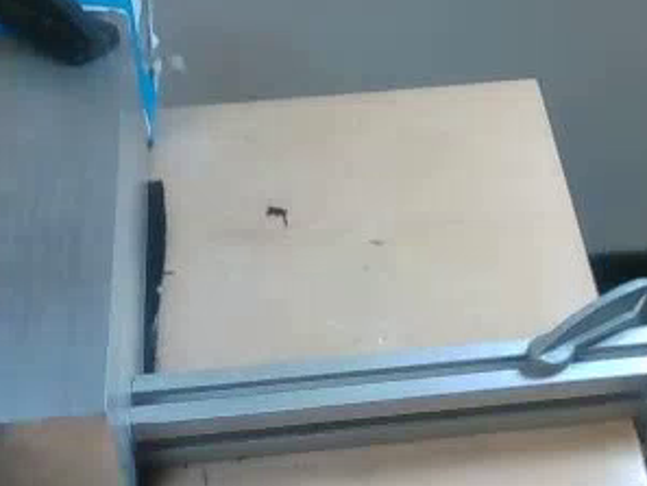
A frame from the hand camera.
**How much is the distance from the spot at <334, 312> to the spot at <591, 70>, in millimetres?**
About 831 mm.

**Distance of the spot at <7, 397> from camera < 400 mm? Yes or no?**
No.

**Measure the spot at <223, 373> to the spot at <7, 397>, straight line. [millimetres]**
About 103 mm.

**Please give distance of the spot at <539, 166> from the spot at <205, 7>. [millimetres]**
About 676 mm.

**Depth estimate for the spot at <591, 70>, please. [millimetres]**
About 1416 mm.

